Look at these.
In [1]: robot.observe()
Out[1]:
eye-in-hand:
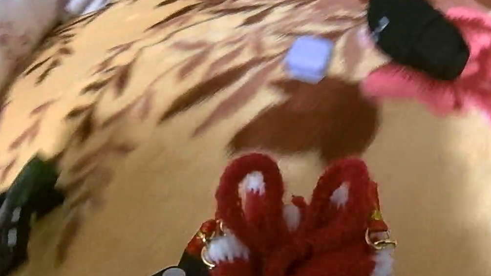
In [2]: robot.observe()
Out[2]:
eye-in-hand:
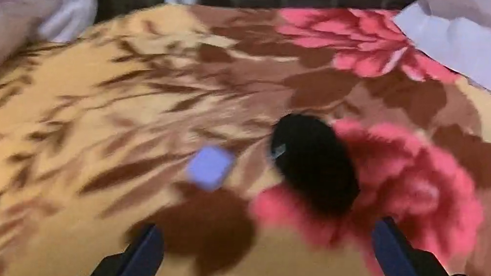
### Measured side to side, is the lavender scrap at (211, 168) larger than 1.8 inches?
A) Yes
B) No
B)

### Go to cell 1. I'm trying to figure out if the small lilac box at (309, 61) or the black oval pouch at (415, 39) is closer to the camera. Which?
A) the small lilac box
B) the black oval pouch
B)

